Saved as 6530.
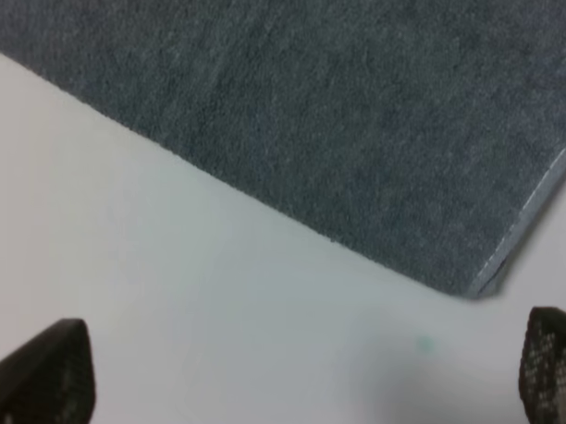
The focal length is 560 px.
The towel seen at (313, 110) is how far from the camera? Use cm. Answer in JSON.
{"estimate_cm": 25.6}
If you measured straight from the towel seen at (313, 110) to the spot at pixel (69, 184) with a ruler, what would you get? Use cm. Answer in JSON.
{"estimate_cm": 12.9}
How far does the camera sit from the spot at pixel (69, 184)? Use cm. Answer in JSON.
{"estimate_cm": 28.7}
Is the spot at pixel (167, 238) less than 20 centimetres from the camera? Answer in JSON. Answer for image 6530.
{"estimate": false}
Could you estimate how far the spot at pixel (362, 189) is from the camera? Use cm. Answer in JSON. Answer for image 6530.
{"estimate_cm": 26.0}
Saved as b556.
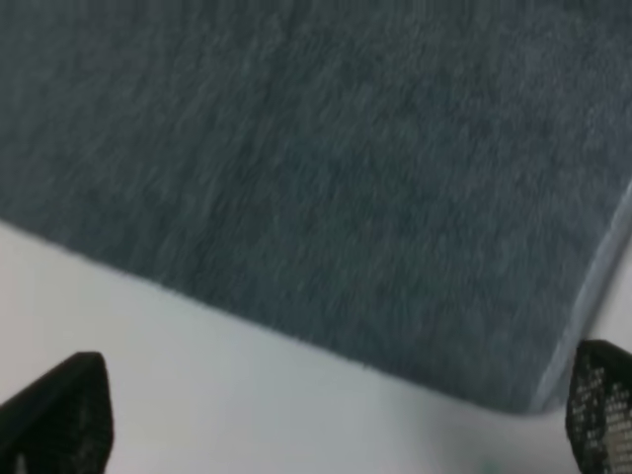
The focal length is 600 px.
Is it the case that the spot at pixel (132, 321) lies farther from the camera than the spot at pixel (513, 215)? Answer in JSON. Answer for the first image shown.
{"estimate": true}
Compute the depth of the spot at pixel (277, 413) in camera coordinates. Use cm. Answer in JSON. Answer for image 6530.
{"estimate_cm": 29.7}
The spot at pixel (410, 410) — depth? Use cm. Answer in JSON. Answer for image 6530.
{"estimate_cm": 28.6}
